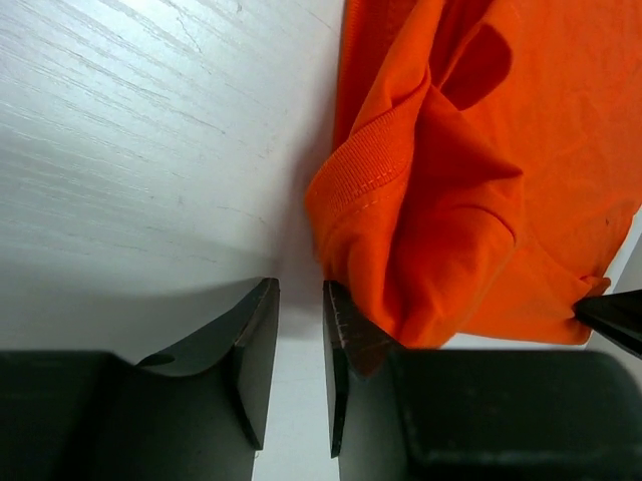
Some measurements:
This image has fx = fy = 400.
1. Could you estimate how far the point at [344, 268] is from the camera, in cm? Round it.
13 cm.
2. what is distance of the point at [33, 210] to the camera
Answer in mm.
94 mm.
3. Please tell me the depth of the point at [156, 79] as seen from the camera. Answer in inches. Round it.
4 in.
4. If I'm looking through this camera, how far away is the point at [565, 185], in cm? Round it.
32 cm.
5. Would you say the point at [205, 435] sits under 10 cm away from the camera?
Yes.
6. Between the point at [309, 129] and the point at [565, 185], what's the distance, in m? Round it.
0.27 m.
